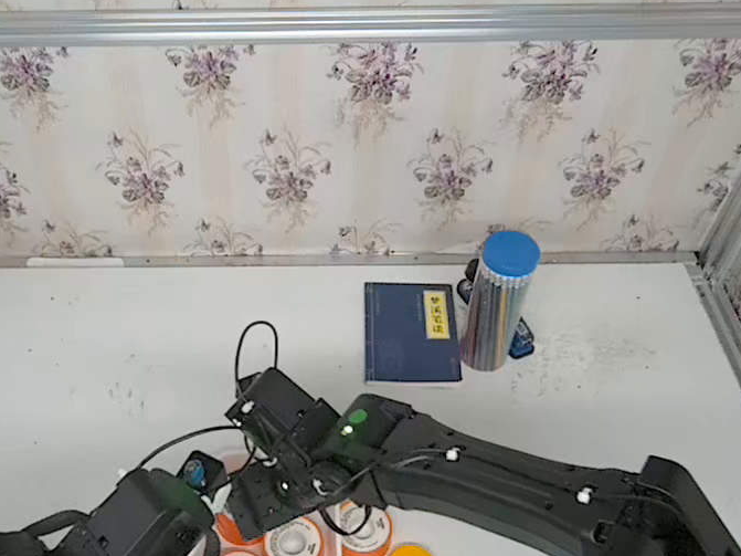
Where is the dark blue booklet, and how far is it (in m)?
(410, 328), 1.140 m
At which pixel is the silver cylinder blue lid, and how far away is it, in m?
(498, 311), 1.009 m
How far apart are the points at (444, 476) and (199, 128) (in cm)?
69.8
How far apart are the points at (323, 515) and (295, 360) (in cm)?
37.7
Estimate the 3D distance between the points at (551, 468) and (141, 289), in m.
0.81
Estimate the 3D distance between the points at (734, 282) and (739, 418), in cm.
27.3
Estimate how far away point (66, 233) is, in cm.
123.2
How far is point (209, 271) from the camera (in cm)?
125.1
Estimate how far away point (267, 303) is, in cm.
119.7
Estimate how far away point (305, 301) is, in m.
1.20
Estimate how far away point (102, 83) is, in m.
1.05
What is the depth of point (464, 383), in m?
1.08
